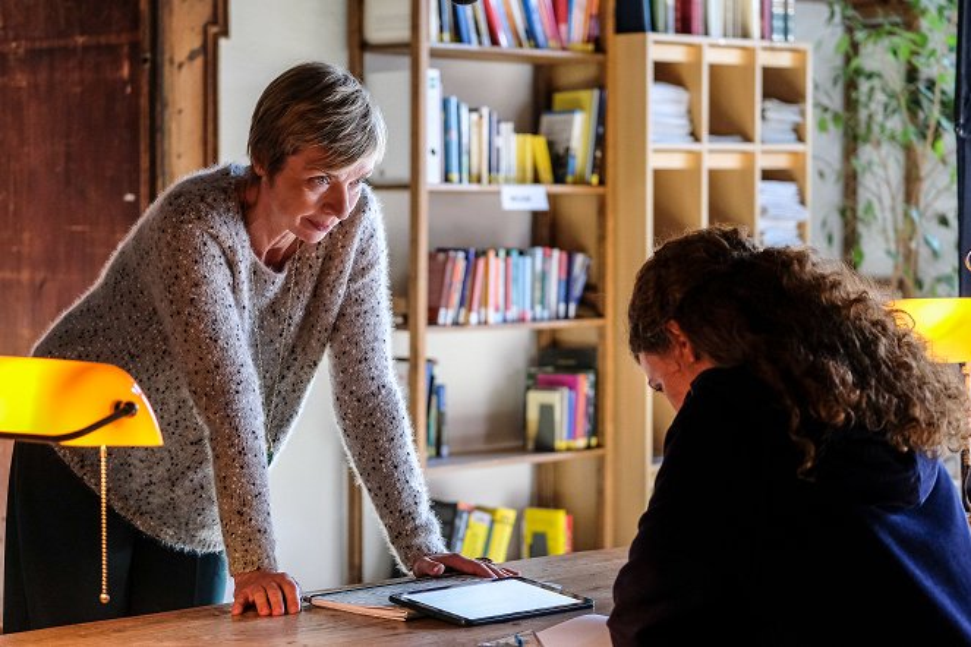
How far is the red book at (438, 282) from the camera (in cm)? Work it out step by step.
Endpoints: (439, 249), (435, 324)
Actual size ≈ 22.5 cm
Size in the image = √((439 - 435)² + (324 - 249)²) = 75 px
Focal length ≈ 1480 px
Depth = focal length × actual size / size in the image = 1480 × 22.5 / 75 = 444.0 cm
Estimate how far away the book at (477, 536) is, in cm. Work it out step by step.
Endpoints: (482, 510), (472, 558)
Actual size ≈ 15.2 cm
Size in the image = √((482 - 472)² + (558 - 510)²) = 49 px
Depth = focal length × actual size / size in the image = 1480 × 15.2 / 49 = 459.1 cm
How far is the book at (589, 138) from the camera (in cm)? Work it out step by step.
Endpoints: (582, 88), (576, 181)
Actual size ≈ 29.6 cm
Size in the image = √((582 - 576)² + (181 - 88)²) = 93 px
Depth = focal length × actual size / size in the image = 1480 × 29.6 / 93 = 471.1 cm
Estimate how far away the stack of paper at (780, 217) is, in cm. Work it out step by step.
Endpoints: (783, 180), (783, 246)
Actual size ≈ 22.5 cm
Size in the image = 246 - 180 = 66 px
Depth = focal length × actual size / size in the image = 1480 × 22.5 / 66 = 504.5 cm
